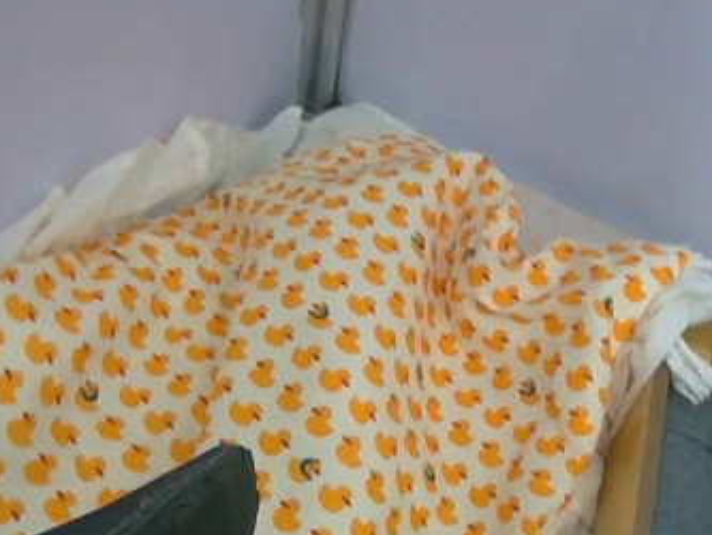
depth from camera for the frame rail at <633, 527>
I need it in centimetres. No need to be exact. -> 38 cm
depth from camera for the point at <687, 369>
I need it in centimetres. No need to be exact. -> 44 cm
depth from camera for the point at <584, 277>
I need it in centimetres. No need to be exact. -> 46 cm
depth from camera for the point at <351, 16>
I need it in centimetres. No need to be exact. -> 70 cm
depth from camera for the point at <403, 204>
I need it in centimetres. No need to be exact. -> 52 cm
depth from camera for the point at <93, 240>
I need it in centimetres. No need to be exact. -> 52 cm
